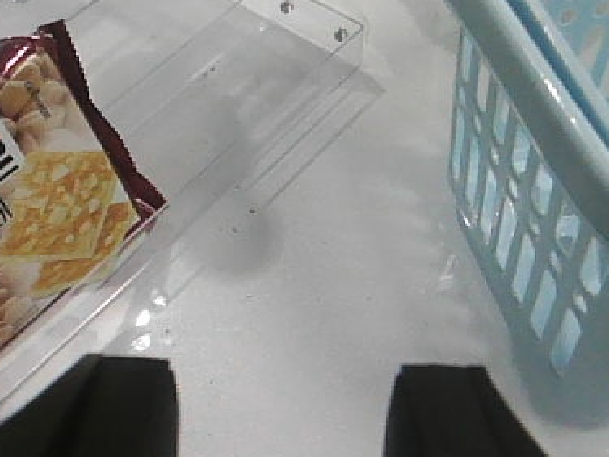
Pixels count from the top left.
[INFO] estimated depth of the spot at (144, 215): 419 millimeters.
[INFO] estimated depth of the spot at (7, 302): 364 millimeters.
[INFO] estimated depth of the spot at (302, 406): 378 millimeters.
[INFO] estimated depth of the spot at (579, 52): 420 millimeters.
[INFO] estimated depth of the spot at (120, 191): 395 millimeters.
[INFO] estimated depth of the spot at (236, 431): 371 millimeters.
